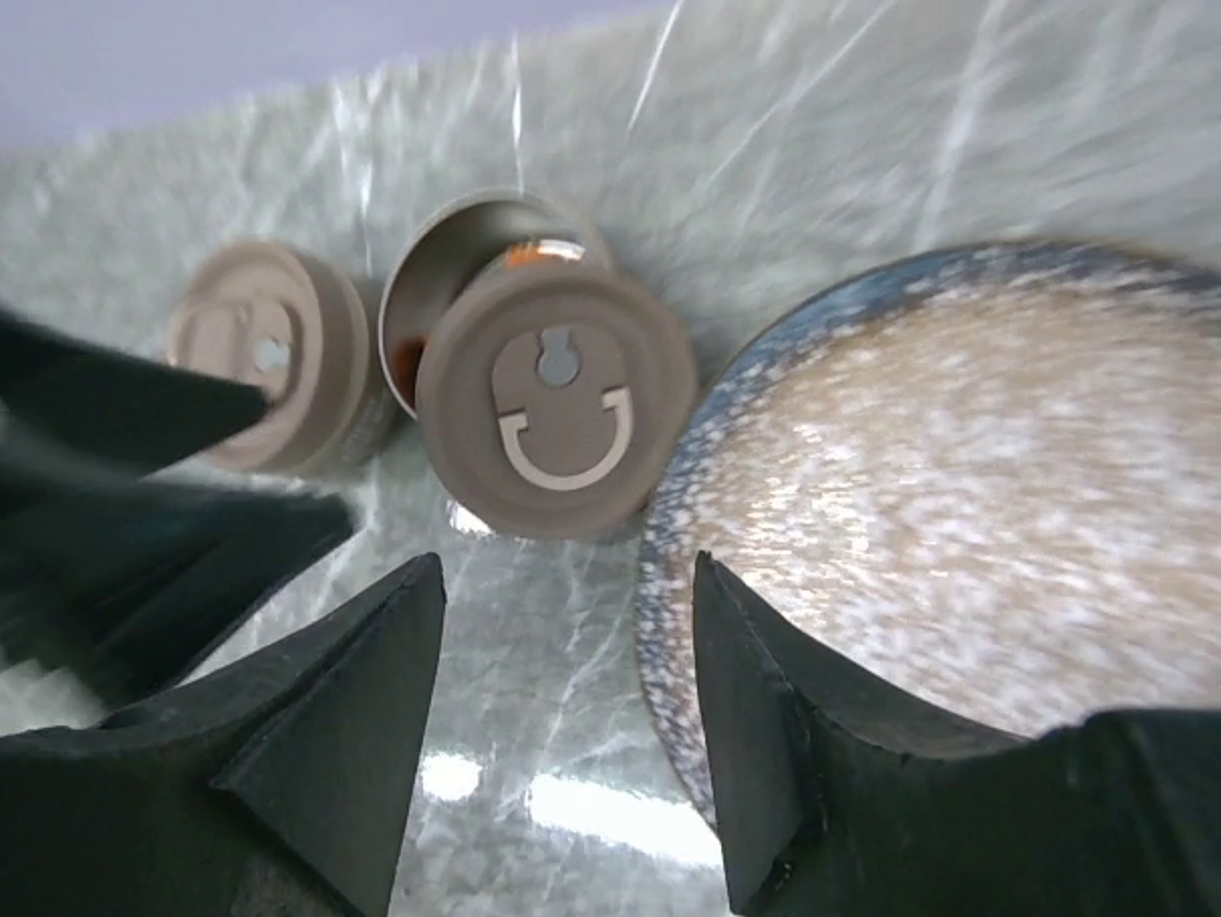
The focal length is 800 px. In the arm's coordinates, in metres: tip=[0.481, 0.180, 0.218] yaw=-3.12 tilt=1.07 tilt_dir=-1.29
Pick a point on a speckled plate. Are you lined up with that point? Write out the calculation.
Speckled plate: pixel (939, 545)
Going straight down, the gripper lands at: (784, 583)
Error right in the picture ≈ 0.059 m
Error up in the picture ≈ 0.015 m
Picture right, in the arm's axes = (cos(yaw), sin(yaw)) = (cos(-3.12), sin(-3.12)) = (-1.000, -0.022)
Picture up, in the arm's axes = (-sin(yaw), cos(yaw)) = (0.022, -1.000)
Move = error right × picture right + error up × picture up = 0.059 × (-1.000, -0.022) + 0.015 × (0.022, -1.000) = (-0.059, -0.016) m
New position = tip + move = (0.481, 0.180) + (-0.059, -0.016) = (0.422, 0.164) m
Distance to move = √((-0.059)² + (-0.016)²) = 0.061 m
Lined up (within 0.02 m)? 0.061 ≥ 0.02, so no
